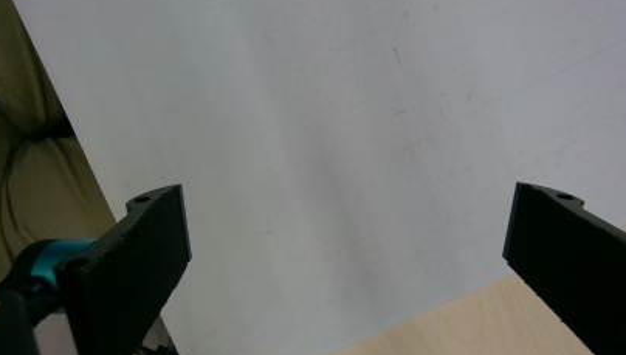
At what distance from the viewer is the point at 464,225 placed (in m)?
0.25

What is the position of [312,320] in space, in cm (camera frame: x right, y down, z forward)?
(-0.1, 10.4, 24.6)

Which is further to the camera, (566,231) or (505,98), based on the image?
(505,98)

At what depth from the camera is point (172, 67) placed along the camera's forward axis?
23.9 cm

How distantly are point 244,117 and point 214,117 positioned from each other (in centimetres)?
2.1

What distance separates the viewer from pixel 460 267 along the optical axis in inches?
9.70

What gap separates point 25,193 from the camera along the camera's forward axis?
1.162 ft

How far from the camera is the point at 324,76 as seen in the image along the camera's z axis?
9.49 inches

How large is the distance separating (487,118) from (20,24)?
1.553ft

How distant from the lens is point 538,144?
0.24m

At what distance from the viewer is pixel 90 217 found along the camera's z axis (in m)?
0.35

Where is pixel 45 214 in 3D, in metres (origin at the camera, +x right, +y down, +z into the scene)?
(-0.283, 0.039, 0.351)

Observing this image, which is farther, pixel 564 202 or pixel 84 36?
pixel 84 36

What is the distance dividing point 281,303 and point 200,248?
0.231 feet

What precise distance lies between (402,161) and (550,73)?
4.94 inches

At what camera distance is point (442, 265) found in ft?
0.81

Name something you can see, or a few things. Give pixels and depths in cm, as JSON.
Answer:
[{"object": "white sheet", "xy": [354, 129], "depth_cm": 24.2}]
